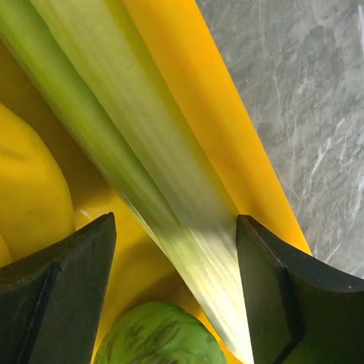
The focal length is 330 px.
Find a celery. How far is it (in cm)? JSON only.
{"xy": [119, 114], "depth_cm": 10.7}
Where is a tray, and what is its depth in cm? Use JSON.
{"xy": [225, 151], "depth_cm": 11.7}
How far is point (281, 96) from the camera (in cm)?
18.7
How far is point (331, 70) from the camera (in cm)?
19.6
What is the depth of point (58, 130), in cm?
14.1
